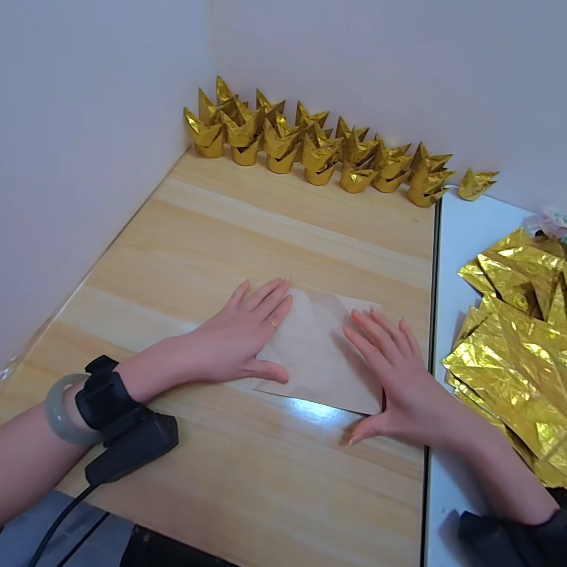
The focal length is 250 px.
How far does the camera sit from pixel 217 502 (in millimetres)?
239

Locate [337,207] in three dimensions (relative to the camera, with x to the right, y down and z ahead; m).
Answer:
(0.101, -0.141, 0.470)

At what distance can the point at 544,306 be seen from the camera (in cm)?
34.5

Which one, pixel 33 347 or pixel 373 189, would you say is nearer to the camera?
pixel 33 347

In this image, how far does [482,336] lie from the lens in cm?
32.3

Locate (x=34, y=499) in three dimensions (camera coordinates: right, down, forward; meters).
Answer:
(-0.211, 0.183, 0.214)

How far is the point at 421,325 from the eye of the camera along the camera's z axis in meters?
0.356

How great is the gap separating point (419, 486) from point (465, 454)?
63 millimetres

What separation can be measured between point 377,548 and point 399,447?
0.089m

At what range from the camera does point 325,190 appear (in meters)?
0.472

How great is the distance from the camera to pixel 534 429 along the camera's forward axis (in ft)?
0.917

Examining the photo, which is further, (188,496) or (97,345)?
(97,345)

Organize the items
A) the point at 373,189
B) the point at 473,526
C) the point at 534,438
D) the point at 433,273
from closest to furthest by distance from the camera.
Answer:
the point at 473,526 < the point at 534,438 < the point at 433,273 < the point at 373,189

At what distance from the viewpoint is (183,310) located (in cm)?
32.4

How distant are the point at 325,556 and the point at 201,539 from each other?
0.110 meters

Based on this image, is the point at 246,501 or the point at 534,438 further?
the point at 534,438

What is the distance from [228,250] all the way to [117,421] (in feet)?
0.764

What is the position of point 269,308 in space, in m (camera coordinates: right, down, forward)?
(-0.017, 0.031, 0.315)

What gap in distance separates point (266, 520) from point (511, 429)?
27.7 cm

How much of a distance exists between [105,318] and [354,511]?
0.339 m

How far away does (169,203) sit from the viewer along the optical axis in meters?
0.392

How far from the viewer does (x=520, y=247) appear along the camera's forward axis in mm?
392

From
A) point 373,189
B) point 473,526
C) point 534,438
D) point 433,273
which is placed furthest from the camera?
point 373,189
